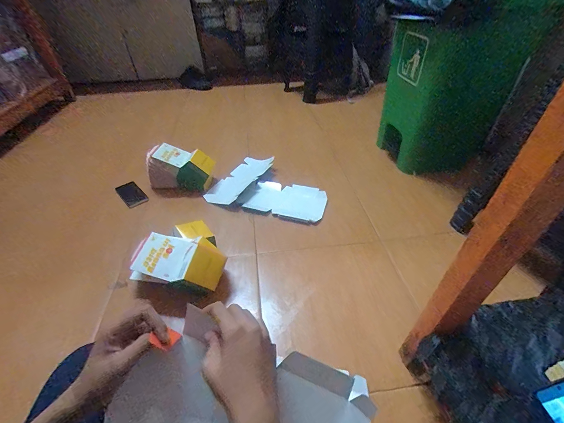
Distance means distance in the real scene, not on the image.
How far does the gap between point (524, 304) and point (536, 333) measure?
0.055m

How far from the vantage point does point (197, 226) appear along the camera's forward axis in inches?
33.66

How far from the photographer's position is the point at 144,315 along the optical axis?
1.108 feet

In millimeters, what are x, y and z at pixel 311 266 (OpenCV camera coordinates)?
(84, 159, 788)

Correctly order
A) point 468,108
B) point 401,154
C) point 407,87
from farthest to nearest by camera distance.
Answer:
point 401,154 → point 407,87 → point 468,108

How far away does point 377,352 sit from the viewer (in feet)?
2.038

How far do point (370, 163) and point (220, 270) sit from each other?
889mm

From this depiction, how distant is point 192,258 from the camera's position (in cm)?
65.5

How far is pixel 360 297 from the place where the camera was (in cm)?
73.1

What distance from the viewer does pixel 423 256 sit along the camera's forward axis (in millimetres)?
814

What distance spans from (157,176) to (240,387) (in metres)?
0.964

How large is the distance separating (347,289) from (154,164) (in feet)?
2.706

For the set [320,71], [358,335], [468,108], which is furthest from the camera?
[320,71]

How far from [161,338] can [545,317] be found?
643mm

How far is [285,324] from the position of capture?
0.646 m

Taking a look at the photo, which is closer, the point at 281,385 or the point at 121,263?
the point at 281,385

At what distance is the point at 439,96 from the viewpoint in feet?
3.177

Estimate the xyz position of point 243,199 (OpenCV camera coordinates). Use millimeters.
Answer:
(-141, -45, 1002)

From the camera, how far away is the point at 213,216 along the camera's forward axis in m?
0.944

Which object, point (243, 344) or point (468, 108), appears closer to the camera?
point (243, 344)

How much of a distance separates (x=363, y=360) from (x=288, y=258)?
325 millimetres

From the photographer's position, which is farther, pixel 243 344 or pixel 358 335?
pixel 358 335

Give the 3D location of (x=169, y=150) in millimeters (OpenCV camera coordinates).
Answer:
(-421, -229, 1027)
